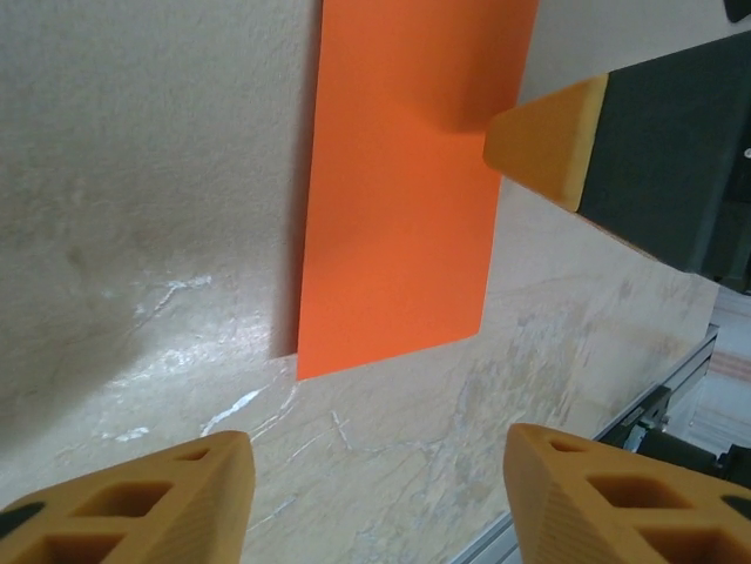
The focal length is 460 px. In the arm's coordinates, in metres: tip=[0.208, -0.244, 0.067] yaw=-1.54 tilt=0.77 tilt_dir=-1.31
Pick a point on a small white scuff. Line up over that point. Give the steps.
Small white scuff: at (247, 398)
Where the gripper would land: (248, 359)
Error right in the image ~ -0.001 m
Error up in the image ~ -0.012 m
Image right, in the arm's axes = (cos(yaw), sin(yaw)) = (cos(-1.54), sin(-1.54)) = (0.031, -1.000)
Image up, in the arm's axes = (-sin(yaw), cos(yaw)) = (1.000, 0.031)
Move = error right * image right + error up * image up = -0.001 * (0.031, -1.000) + (-0.012) * (1.000, 0.031) = (-0.012, 0.001) m
Goal = tip + move = (0.208, -0.244) + (-0.012, 0.001) = (0.196, -0.243) m
Length of the move = sqrt((-0.012)**2 + 0.001**2) = 0.012 m
Lined up already (within 0.02 m)? 0.012 < 0.02, so yes
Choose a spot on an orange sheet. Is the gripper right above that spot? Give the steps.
Orange sheet: at (415, 73)
Where the gripper would land: (248, 359)
Error right in the image ~ 0.062 m
Error up in the image ~ 0.080 m
Image right, in the arm's axes = (cos(yaw), sin(yaw)) = (cos(-1.54), sin(-1.54)) = (0.031, -1.000)
Image up, in the arm's axes = (-sin(yaw), cos(yaw)) = (1.000, 0.031)
Move = error right * image right + error up * image up = 0.062 * (0.031, -1.000) + 0.080 * (1.000, 0.031) = (0.082, -0.060) m
Goal = tip + move = (0.208, -0.244) + (0.082, -0.060) = (0.290, -0.304) m
Length of the move = sqrt(0.082**2 + (-0.060)**2) = 0.102 m
Lined up (within 0.02 m)? 0.102 >= 0.02, so no
